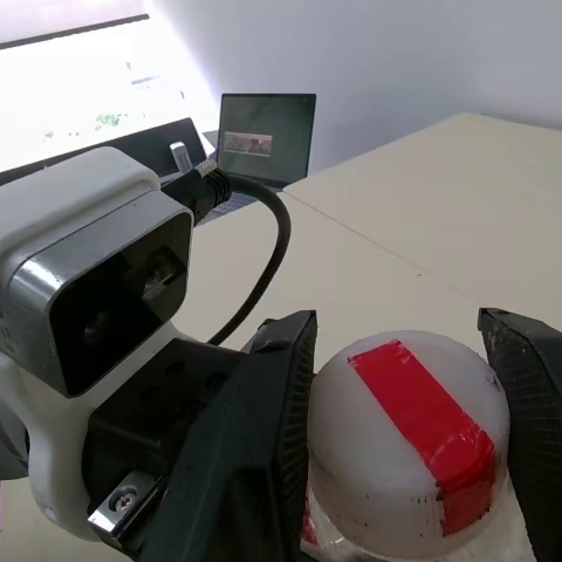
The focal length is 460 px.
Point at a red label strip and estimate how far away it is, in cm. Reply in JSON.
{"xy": [454, 447], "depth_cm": 7.3}
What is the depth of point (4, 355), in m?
0.105
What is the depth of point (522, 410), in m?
0.078
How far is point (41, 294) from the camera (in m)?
0.085
